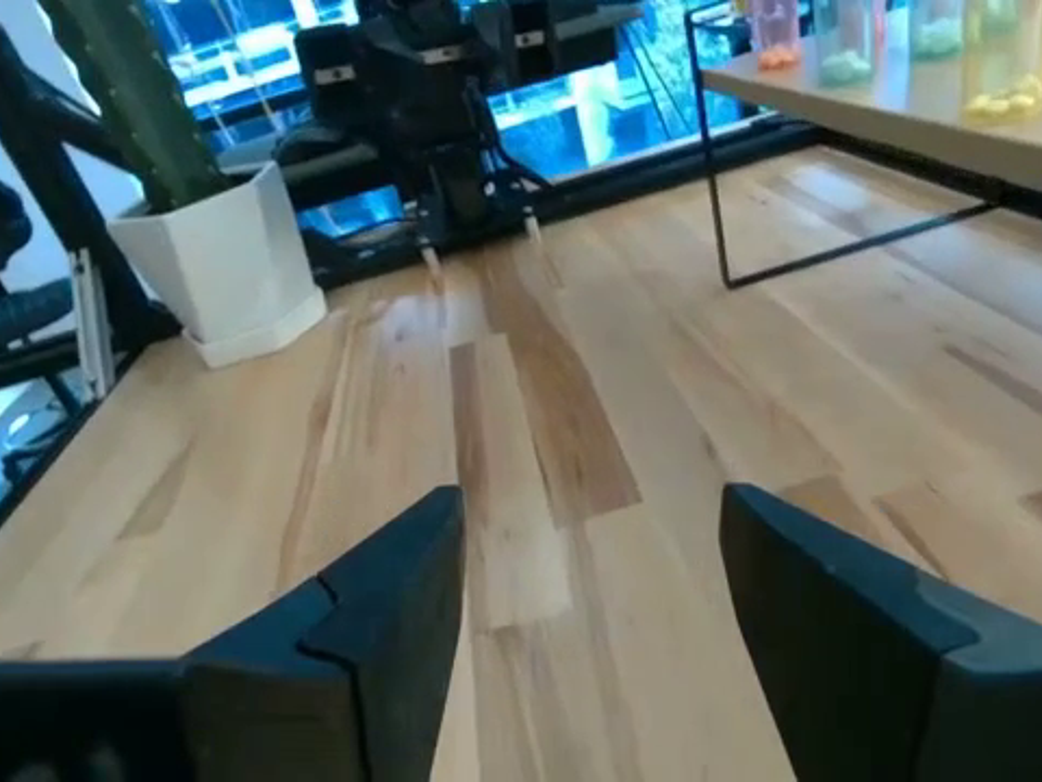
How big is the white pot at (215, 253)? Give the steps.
Physical size ≈ 13.4 cm
Edge pixels: (196, 206), (250, 357)
Apparent size = √((250 - 196)² + (357 - 206)²) = 160 px
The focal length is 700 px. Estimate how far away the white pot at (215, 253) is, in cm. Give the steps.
Distance = focal length × physical size / apparent size = 700 × 13.4 / 160 = 58.6 cm
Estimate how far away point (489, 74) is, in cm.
53.3
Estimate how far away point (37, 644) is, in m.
0.35
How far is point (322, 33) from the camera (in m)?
0.51
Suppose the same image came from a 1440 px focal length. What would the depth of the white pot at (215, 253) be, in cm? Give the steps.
Distance = focal length × physical size / apparent size = 1440 × 13.4 / 160 = 120.6 cm
